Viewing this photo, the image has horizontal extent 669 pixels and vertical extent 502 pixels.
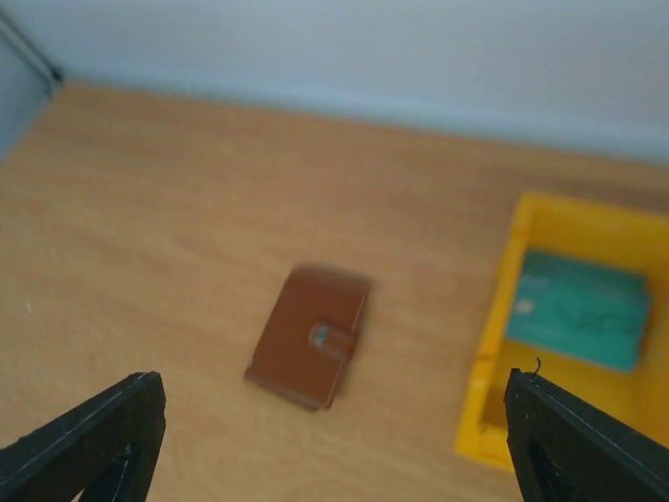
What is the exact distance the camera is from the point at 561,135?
0.40m

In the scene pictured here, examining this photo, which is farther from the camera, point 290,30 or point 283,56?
point 283,56

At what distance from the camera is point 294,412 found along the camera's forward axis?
324 mm

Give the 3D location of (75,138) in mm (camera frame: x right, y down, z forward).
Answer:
(-330, -141, 526)

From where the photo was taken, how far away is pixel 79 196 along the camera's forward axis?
0.48 m

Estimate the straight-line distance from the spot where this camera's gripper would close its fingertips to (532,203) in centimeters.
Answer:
23.8

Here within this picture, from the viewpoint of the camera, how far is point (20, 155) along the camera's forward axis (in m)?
0.53

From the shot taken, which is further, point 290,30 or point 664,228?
point 290,30

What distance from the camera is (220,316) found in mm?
374

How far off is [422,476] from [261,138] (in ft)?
1.19

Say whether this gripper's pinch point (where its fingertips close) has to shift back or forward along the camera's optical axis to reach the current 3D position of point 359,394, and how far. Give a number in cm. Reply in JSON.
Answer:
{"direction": "forward", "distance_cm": 22.6}

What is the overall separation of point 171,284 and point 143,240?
0.07m

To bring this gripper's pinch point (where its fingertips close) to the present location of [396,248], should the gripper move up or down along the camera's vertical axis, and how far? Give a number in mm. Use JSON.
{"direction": "up", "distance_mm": 33}

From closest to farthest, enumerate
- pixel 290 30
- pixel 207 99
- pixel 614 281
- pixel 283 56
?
pixel 614 281 < pixel 290 30 < pixel 283 56 < pixel 207 99

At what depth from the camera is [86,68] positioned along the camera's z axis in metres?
0.61

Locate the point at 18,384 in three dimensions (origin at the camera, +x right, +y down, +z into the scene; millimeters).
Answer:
(-295, 128, 382)

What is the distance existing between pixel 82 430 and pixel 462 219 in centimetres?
34.9

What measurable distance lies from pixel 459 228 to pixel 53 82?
2.106ft

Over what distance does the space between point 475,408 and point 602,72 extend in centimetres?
30.1

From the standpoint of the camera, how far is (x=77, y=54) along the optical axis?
590 mm

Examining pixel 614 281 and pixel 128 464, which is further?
pixel 614 281

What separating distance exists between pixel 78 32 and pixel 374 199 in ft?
1.55

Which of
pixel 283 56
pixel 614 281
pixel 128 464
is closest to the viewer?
pixel 128 464

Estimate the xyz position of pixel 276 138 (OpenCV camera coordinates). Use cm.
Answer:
(-6.1, -12.2, 45.8)

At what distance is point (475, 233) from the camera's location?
36.3 cm

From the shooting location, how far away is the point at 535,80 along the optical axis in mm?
372

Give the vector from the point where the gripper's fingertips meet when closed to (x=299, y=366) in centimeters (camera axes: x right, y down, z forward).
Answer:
(-2.6, 5.9, 22.8)
